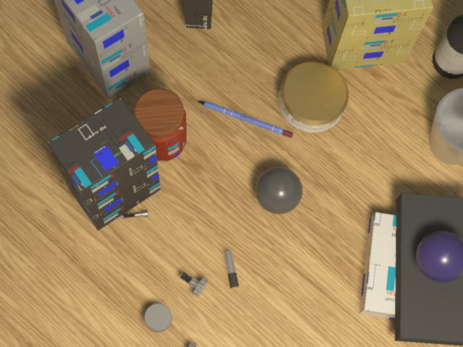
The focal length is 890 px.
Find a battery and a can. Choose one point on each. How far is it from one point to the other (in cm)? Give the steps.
Battery: at (231, 269), depth ≈ 104.6 cm
Can: at (313, 97), depth ≈ 109.0 cm
Offset in the image plane ≈ 23.0 cm
Depth offset = 109.0 − 104.6 = 4.4 cm
Straight-line distance = √(offset in the image plane² + depth offset²) = √(23.0² + 4.4²) = 23.4 cm
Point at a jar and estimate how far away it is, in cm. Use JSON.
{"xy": [163, 121], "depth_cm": 100.7}
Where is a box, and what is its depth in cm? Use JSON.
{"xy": [372, 31], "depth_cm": 104.5}
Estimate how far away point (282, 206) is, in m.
1.037
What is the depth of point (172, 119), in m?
1.008
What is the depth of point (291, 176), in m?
1.042
